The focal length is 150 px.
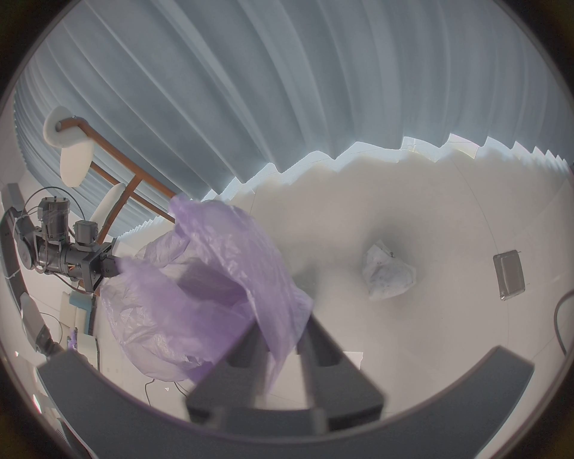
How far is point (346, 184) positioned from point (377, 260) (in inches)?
11.67

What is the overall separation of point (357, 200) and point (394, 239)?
6.41 inches

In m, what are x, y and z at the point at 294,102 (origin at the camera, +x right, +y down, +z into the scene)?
(0.026, -0.429, 0.431)

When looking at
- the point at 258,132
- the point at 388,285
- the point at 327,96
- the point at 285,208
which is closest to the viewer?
the point at 388,285

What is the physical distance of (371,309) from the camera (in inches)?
11.76

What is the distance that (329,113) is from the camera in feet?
1.29

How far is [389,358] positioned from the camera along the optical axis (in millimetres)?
229

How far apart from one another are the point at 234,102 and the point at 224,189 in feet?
1.41

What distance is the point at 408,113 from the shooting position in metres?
0.35

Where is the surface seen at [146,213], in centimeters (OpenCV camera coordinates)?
(-129.0, -15.2, 111.9)

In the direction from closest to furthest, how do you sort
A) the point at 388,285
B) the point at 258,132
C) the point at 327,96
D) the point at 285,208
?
1. the point at 388,285
2. the point at 327,96
3. the point at 258,132
4. the point at 285,208

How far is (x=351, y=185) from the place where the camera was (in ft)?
1.60

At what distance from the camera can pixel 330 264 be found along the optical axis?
39.2cm

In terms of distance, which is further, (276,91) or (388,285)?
(276,91)

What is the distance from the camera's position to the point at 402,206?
14.84 inches

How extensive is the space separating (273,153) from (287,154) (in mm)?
60

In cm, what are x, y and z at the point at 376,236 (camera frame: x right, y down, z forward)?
(23.8, 1.9, 37.3)

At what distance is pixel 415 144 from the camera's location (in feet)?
1.44

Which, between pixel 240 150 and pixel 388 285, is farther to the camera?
pixel 240 150

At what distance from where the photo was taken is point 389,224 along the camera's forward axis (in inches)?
14.63

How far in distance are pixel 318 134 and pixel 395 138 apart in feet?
0.89

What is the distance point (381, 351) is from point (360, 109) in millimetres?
678

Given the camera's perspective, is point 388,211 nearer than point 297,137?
Yes
